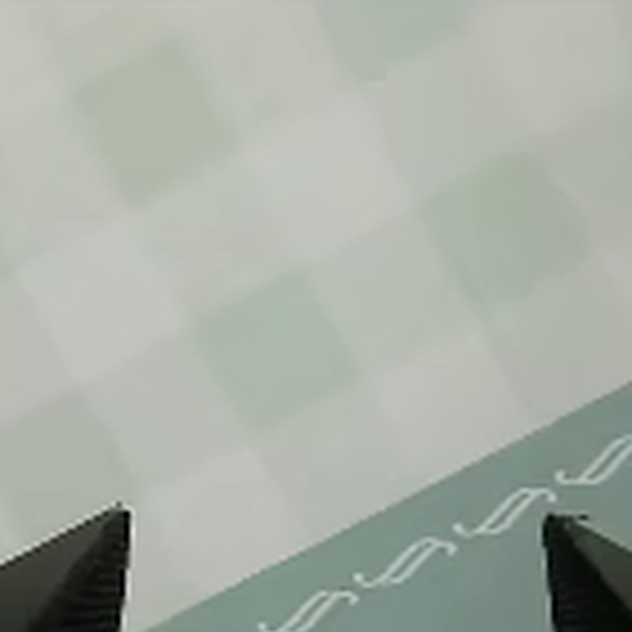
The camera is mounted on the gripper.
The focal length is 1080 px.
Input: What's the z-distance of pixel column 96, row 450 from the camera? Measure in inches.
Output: Around 13.2 inches.
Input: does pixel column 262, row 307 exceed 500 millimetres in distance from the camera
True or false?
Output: false
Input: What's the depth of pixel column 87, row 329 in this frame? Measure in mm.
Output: The camera is 332 millimetres from pixel column 87, row 329.
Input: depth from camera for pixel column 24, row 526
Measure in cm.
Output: Around 33.7 centimetres.
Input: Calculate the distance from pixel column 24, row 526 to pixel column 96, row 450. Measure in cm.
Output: Roughly 3.4 centimetres.
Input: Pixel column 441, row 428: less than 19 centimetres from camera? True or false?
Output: false
